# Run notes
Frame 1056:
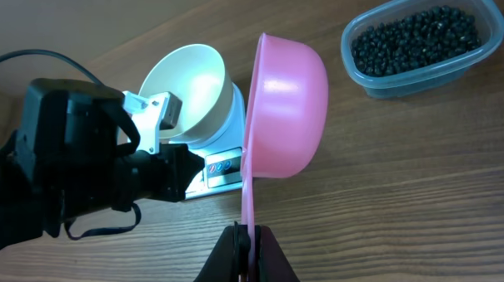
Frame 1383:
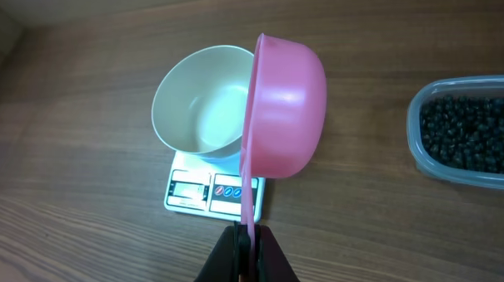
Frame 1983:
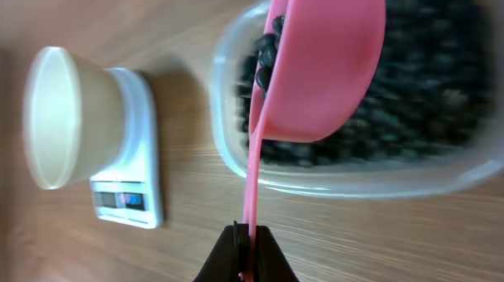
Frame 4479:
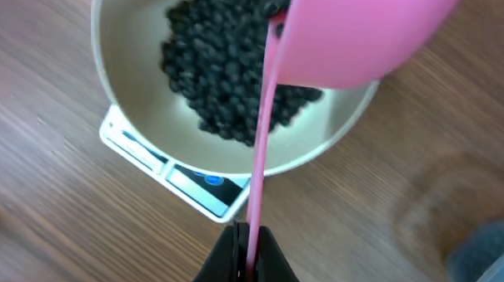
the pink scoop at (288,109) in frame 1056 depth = 10.2 cm.
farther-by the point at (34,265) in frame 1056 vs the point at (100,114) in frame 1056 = 33.2 cm.
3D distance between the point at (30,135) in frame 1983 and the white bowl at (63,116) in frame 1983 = 4.7 cm.
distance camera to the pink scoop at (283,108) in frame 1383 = 10.5 cm.
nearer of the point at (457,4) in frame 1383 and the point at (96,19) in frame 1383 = The point at (457,4) in frame 1383.
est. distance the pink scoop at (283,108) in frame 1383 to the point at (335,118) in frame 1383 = 31.9 cm.
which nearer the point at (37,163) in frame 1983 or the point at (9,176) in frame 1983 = The point at (37,163) in frame 1983.
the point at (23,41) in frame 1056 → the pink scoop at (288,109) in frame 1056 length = 90.4 cm.
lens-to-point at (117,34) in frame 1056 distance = 71.3 cm.
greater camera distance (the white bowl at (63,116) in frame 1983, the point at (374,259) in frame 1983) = The white bowl at (63,116) in frame 1983.
